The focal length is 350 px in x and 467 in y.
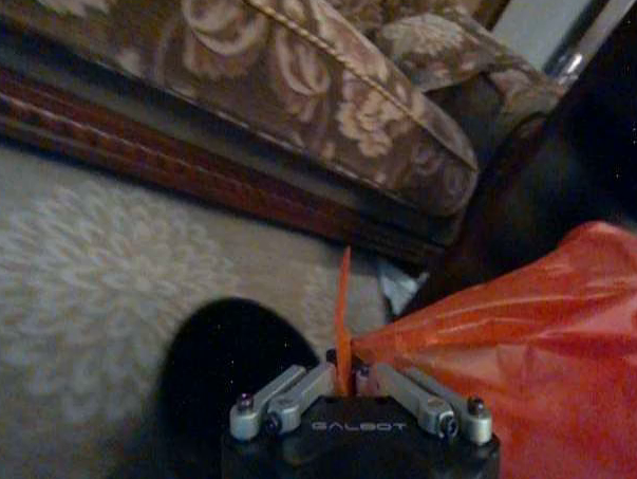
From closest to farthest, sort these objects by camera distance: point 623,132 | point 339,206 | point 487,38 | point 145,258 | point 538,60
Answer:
1. point 623,132
2. point 145,258
3. point 339,206
4. point 487,38
5. point 538,60

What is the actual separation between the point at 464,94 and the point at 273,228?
0.763 metres

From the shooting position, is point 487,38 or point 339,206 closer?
point 339,206

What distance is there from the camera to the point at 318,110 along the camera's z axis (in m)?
0.719

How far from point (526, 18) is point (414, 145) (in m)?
1.834

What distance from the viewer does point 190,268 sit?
781mm

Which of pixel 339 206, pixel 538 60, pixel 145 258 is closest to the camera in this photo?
pixel 145 258

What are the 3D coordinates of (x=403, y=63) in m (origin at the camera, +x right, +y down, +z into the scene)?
(0.295, -0.460, 1.193)

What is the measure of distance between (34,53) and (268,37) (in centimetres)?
37.4

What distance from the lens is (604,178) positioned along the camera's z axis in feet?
1.765

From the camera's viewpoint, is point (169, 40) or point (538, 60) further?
point (538, 60)

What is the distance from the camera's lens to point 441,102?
1.203m

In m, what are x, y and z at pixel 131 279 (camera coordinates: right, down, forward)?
(-0.359, 0.058, 0.668)

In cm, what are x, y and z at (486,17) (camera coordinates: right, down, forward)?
(132.6, -131.5, 266.3)

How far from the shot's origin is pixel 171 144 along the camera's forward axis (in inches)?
28.69

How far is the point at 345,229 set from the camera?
3.539 feet

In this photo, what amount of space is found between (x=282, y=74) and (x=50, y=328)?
0.493 meters

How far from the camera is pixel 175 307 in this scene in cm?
70.0

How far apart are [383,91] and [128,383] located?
0.672m

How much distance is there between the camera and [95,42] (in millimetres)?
511

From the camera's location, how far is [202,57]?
57.9 centimetres

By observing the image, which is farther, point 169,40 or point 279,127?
point 279,127

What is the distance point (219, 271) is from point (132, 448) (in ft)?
1.185
